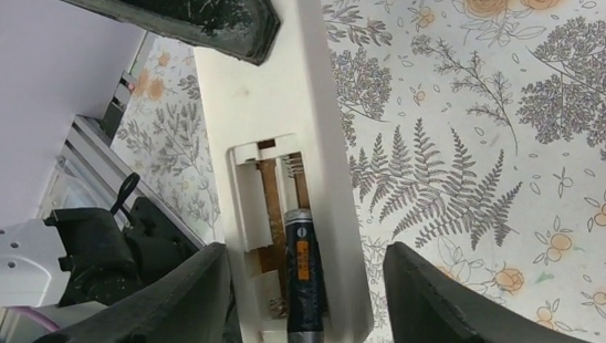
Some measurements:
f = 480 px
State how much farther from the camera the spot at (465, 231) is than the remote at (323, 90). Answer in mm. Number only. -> 233
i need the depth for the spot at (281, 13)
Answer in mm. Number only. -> 127
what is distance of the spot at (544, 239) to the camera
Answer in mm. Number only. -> 331
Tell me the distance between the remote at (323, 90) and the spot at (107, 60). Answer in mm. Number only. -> 659
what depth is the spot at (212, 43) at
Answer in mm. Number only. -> 127
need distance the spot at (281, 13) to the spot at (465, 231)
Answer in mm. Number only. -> 284
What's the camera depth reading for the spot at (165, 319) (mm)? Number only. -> 86
